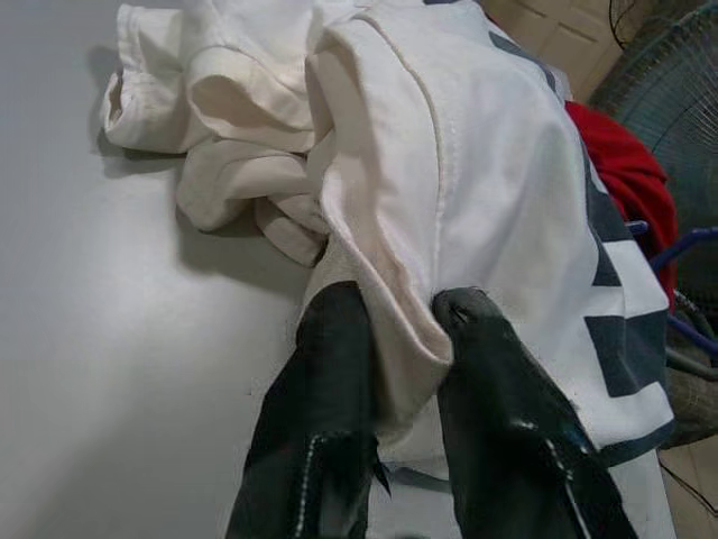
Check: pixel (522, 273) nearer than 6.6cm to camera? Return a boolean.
False
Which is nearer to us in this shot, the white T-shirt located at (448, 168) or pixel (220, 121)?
The white T-shirt located at (448, 168)
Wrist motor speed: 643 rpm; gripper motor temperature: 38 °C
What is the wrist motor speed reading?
The wrist motor speed is 643 rpm.
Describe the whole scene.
A bunched-up white garment with a dark geometric pattern lies on a pale, smooth surface, with two black gripper fingers reaching into it. On the right are some red fabric, purple-blue bars and the wire guard of a fan. A cream-coloured panelled door and a tiled floor can be seen in the background.
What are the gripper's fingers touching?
The two dark fingers are at a fold of white fabric.
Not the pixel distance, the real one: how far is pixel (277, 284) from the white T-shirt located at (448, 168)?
About 11cm
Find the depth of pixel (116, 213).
About 19cm
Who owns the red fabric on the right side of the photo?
I can't tell who owns it from a photo.
